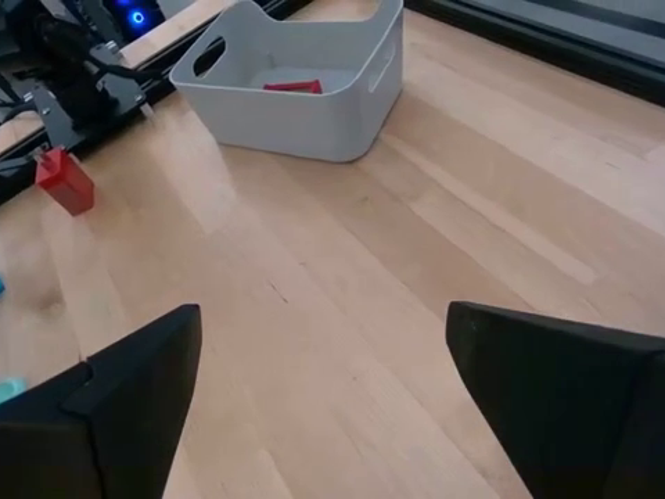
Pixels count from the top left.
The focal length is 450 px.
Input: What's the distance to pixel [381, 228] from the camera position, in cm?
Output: About 36.0 centimetres from the camera.
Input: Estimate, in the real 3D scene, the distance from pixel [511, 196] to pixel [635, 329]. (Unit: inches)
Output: Just about 4.7 inches.
